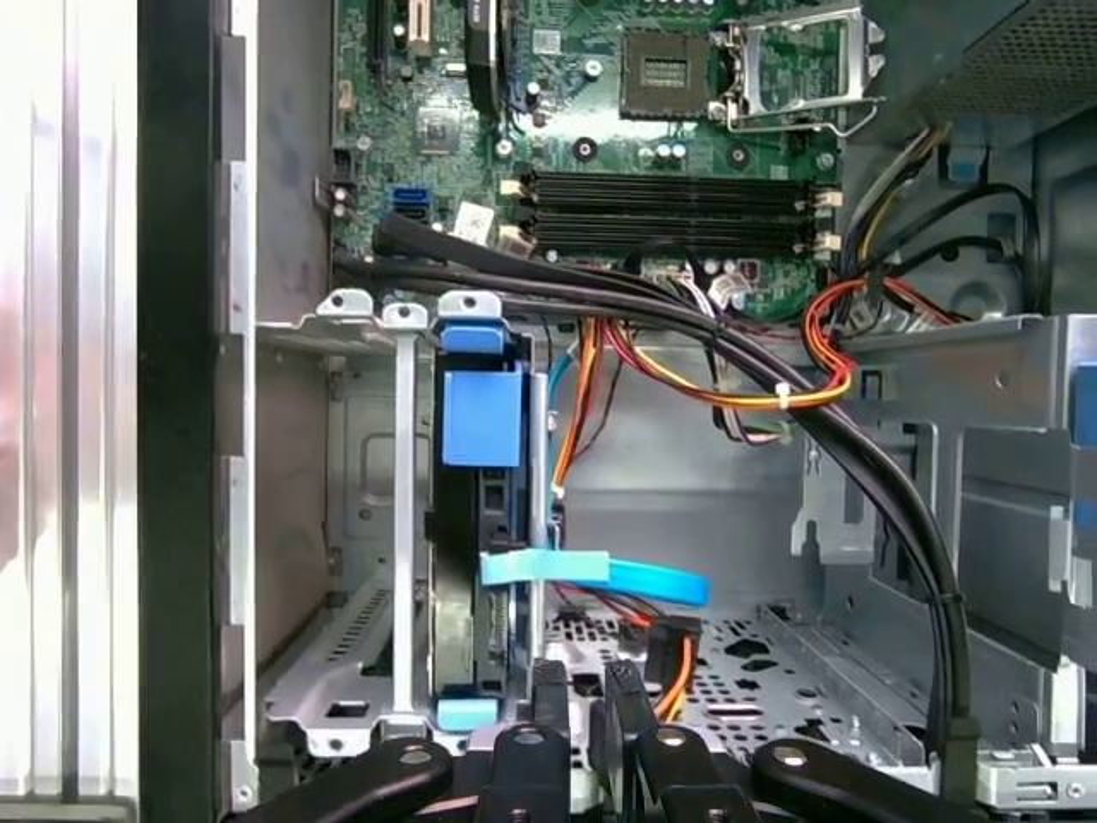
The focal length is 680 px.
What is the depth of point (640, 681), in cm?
14.2
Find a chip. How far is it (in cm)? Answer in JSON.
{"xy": [664, 67], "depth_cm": 32.5}
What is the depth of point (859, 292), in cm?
32.4
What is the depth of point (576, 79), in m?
0.325
